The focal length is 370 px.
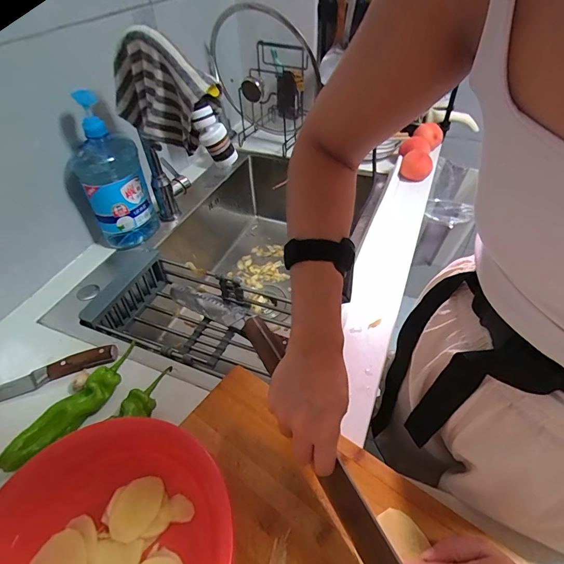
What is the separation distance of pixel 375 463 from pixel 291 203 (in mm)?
306

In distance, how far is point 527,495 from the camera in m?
0.315

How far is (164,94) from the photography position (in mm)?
537

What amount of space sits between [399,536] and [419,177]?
735 mm

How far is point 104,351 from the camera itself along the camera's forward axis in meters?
0.527

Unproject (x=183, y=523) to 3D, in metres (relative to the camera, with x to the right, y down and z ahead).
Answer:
(-0.099, 0.243, 0.367)

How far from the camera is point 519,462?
0.310 m

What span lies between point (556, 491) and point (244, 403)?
326 mm

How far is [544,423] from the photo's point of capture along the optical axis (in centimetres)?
29.4

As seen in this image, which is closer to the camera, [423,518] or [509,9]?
[509,9]

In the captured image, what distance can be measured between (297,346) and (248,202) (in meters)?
0.774

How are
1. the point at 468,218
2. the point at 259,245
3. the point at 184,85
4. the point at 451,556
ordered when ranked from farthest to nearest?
the point at 259,245
the point at 468,218
the point at 184,85
the point at 451,556

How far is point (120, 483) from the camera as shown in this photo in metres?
0.394

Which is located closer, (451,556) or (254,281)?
(451,556)

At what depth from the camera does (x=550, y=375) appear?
0.932 ft

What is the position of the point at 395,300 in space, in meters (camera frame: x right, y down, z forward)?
(0.189, 0.032, 0.610)

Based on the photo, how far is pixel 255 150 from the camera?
1006mm

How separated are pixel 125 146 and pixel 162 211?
0.189 meters

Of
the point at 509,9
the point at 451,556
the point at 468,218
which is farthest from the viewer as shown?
the point at 468,218

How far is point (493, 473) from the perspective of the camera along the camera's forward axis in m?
0.332

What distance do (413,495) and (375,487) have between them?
4.1 centimetres

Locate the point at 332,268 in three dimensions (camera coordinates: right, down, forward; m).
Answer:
(0.049, -0.014, 0.361)
